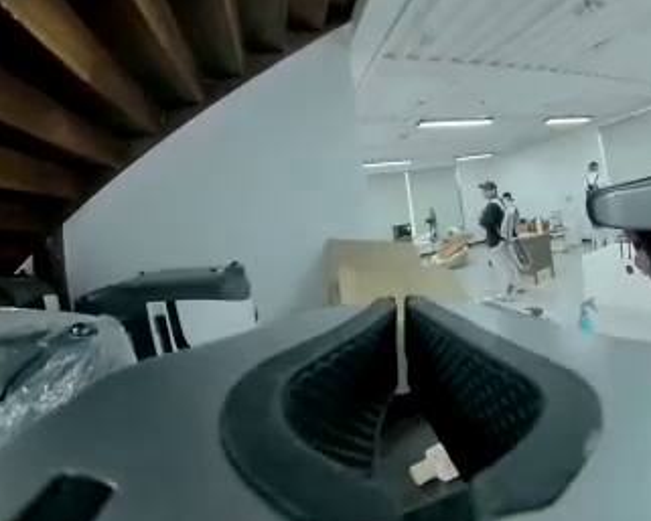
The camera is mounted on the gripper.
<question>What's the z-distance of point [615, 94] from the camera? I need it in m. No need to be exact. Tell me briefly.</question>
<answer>2.9 m, roughly.</answer>
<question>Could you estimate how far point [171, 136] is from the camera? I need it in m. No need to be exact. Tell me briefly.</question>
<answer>Estimated at 1.5 m.</answer>
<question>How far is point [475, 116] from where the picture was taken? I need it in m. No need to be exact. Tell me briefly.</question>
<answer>Roughly 3.7 m from the viewpoint.</answer>
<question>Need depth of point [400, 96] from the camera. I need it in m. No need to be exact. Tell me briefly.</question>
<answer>Roughly 3.1 m.</answer>
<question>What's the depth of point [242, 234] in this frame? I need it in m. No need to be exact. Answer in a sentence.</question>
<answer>I'd say 1.7 m.</answer>
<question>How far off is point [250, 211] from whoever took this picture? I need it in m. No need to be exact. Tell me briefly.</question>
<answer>Close to 1.7 m.</answer>
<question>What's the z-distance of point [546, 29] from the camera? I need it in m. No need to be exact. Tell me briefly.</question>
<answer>Close to 1.6 m.</answer>
